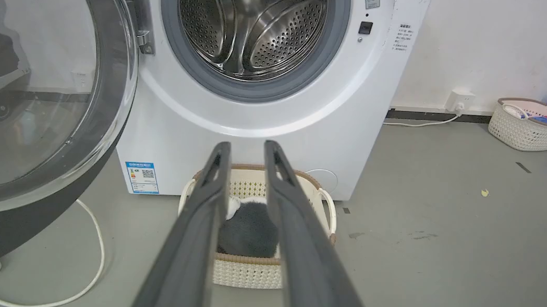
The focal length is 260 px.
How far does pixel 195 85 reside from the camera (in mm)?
511

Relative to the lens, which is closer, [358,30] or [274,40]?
[358,30]

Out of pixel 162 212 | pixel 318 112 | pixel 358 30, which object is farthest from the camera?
pixel 162 212

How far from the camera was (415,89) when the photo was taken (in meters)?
1.153

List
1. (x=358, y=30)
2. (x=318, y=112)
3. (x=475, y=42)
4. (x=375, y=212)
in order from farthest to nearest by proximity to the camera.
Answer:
(x=475, y=42), (x=375, y=212), (x=318, y=112), (x=358, y=30)

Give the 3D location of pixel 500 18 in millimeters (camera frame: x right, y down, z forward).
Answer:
(899, -532, 988)

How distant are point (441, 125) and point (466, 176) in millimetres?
377

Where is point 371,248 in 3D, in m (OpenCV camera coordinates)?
(0.243, 0.238, 0.673)

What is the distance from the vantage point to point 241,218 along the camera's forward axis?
54.1cm

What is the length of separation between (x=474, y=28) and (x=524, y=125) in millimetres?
460

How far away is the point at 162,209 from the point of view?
2.204 feet

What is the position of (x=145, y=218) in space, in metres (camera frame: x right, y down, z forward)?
(-0.327, 0.168, 0.642)

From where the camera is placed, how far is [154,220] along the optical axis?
2.112 feet

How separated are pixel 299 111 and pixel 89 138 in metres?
0.398

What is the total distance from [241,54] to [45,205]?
69.2 cm

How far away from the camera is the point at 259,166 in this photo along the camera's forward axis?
61.5 centimetres

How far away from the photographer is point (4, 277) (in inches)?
19.13

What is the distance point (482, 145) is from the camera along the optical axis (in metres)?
1.123

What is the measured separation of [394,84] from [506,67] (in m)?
1.014

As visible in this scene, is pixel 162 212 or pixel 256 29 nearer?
pixel 162 212

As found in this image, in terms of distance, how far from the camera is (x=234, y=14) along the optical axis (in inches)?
29.80

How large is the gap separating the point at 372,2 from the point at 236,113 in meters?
0.337
